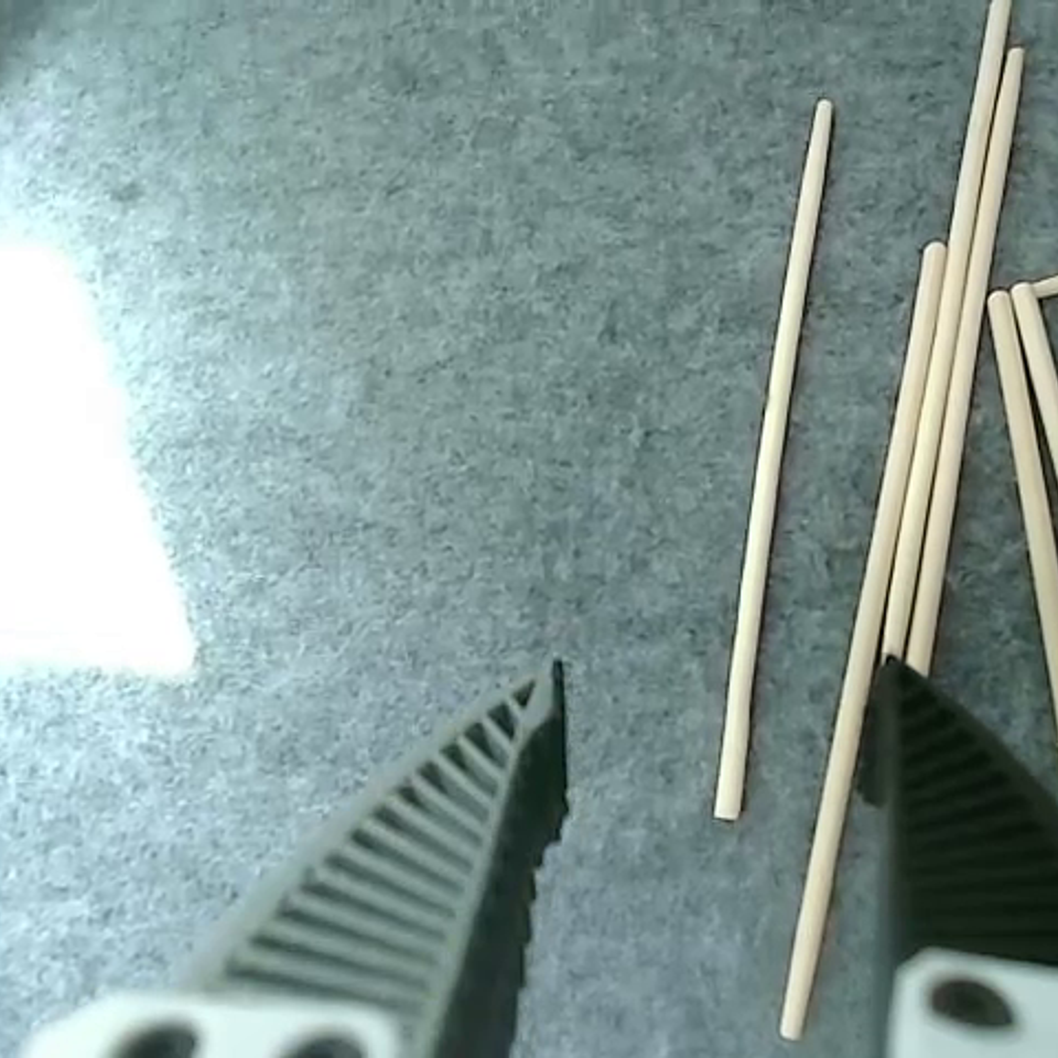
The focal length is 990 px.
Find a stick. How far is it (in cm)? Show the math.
Location: (814, 175)
Edges: (724, 819), (819, 102)
Apparent size = sqrt((819 - 724)**2 + (819 - 102)**2) = 723 px
Actual size ~ 19.3 cm
Depth = focal length * actual size / apparent size = 990 * 19.3 / 723 = 26.4 cm
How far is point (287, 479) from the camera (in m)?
0.275
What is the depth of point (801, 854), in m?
0.227
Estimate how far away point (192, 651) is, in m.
0.266
